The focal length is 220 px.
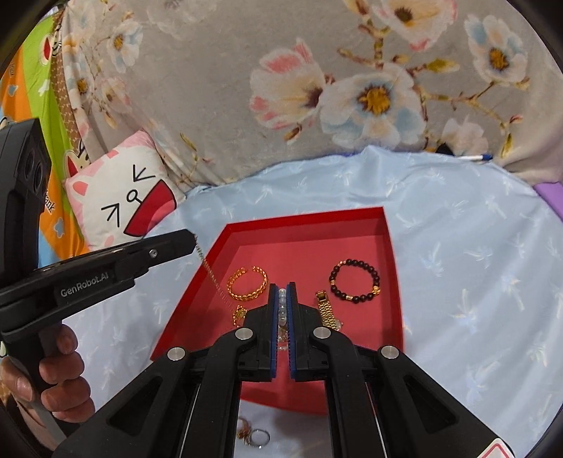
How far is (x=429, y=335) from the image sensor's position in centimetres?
16.5

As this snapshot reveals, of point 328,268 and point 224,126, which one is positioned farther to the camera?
point 224,126

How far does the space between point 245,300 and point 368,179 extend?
0.956 feet

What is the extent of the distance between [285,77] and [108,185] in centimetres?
54.3

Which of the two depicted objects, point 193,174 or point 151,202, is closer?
point 151,202

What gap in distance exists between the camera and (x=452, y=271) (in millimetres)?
206

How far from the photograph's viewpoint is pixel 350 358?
6.3 centimetres

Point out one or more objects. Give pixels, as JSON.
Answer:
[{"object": "pearl strand", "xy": [282, 305]}]

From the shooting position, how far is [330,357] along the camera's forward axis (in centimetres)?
6.6

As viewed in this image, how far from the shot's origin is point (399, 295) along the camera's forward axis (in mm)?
164

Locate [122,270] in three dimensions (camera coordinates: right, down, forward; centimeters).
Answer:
(-7.4, 1.6, 8.1)

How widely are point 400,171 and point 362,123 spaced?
0.427 ft

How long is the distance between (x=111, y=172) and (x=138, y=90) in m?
0.25

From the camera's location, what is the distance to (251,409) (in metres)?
0.16

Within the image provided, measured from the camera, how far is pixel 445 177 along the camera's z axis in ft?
0.96

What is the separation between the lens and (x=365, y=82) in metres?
0.31

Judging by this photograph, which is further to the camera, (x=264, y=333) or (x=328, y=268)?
(x=328, y=268)

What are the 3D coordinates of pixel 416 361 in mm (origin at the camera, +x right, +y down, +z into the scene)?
(125, 116, 152)
